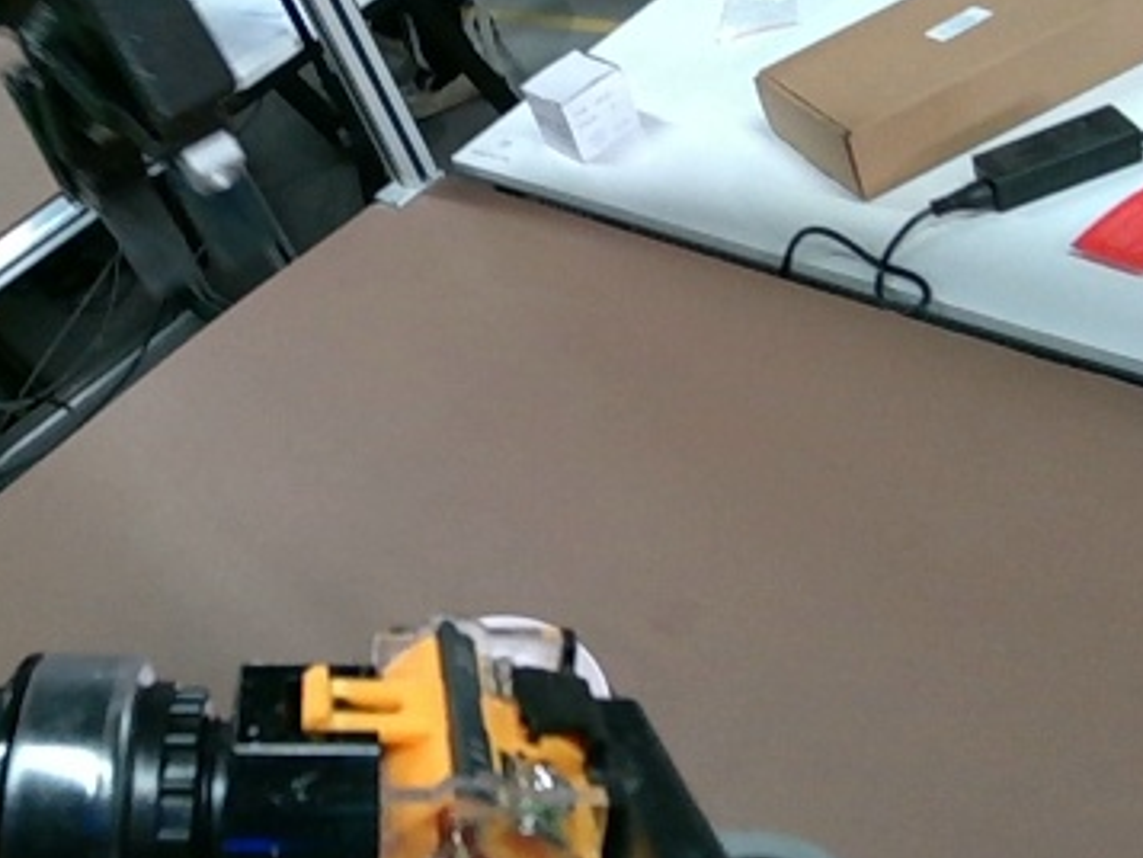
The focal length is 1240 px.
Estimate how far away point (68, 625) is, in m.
1.01
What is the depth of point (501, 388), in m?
1.01
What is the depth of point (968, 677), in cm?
64.1
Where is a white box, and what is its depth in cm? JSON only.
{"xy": [577, 100], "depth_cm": 120.1}
